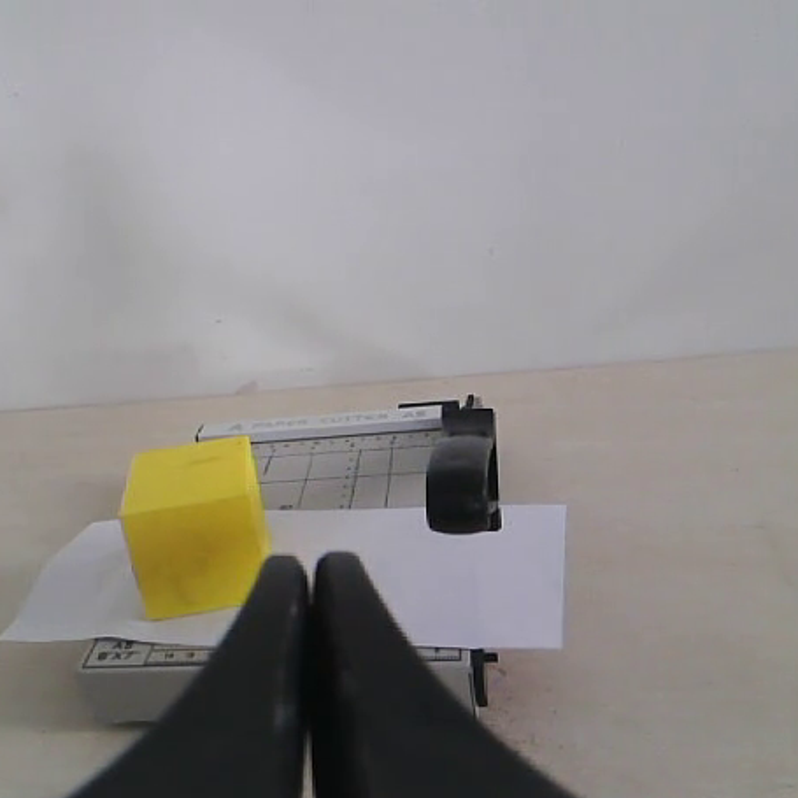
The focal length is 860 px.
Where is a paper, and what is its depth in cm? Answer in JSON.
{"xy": [467, 591], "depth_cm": 39.2}
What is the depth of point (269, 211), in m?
0.657
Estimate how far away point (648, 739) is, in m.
0.353
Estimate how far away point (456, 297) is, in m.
0.660
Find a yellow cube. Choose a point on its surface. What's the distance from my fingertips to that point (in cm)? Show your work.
Where the fingertips would meet: at (311, 614), depth: about 12.0 cm
Yellow cube: at (190, 513), depth: about 39.0 cm
Ahead = object depth - fingertip depth = 39.0 - 12.0 = 27.0 cm
Right of the fingertips: about -5.6 cm
Down from the fingertips: about 2.6 cm
Distance = sqrt(ahead^2 + right^2 + down^2) = sqrt(27.0^2 + (-5.6)^2 + 2.6^2) = 27.7 cm
